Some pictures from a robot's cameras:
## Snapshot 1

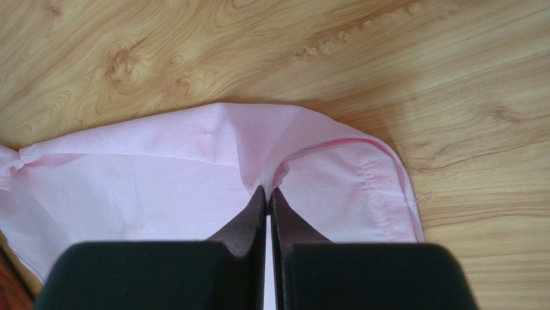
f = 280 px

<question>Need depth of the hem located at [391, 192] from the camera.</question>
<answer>I'd estimate 16.8 centimetres.</answer>
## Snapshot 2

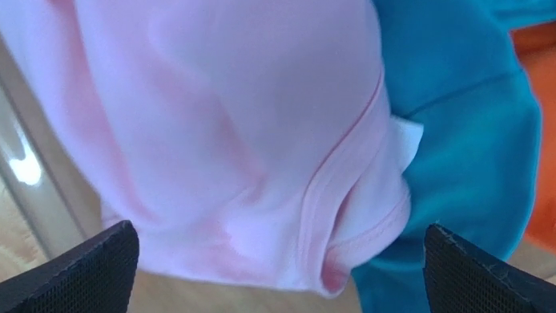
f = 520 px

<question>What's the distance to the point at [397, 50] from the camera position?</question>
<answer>Approximately 16.8 centimetres.</answer>
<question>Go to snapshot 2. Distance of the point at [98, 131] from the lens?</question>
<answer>Around 19.5 centimetres.</answer>
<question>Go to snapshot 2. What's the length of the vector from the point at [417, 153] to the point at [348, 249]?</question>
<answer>That's roughly 4.5 centimetres.</answer>
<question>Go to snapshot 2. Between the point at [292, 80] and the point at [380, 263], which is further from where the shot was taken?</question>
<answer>My answer is the point at [380, 263].</answer>
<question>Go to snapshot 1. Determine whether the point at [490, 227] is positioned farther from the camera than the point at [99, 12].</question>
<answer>No</answer>
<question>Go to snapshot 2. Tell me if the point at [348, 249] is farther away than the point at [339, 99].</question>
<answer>Yes</answer>
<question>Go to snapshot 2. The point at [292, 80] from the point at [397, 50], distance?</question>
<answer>My estimate is 3.6 centimetres.</answer>
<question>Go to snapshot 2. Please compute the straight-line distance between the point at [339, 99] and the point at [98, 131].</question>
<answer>Estimated: 9.2 centimetres.</answer>
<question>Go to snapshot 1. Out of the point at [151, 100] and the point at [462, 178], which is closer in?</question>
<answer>The closer one is the point at [462, 178].</answer>
